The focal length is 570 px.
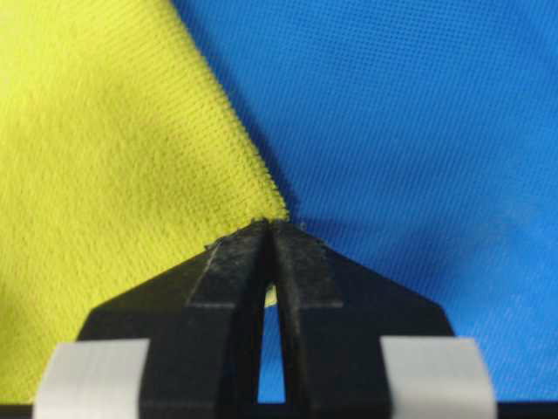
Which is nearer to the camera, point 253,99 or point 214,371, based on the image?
point 214,371

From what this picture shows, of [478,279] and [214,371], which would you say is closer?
[214,371]

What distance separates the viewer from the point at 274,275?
14.8 cm

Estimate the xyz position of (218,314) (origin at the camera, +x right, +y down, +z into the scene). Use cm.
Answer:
(-0.9, 1.5, 8.7)

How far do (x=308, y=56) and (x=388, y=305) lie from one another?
8.5cm

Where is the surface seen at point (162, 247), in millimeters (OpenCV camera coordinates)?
(-31, 8, 158)

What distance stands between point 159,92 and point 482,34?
0.288 feet

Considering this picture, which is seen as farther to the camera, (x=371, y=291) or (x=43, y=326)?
(x=43, y=326)

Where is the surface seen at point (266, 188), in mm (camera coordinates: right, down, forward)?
(-2, -8, 154)

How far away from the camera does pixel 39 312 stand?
0.532 feet

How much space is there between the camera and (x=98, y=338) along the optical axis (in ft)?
0.253

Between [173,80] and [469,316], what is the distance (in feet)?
0.344

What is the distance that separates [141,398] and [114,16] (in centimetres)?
11.7

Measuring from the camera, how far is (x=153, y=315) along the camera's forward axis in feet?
0.279

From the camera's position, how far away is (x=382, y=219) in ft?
0.515

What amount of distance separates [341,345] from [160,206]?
0.296 feet

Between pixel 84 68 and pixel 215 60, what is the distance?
0.036 meters

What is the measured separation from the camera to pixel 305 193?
0.157m

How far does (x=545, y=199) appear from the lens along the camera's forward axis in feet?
0.506

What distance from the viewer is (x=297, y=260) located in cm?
11.5

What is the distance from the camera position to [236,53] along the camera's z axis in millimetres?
153
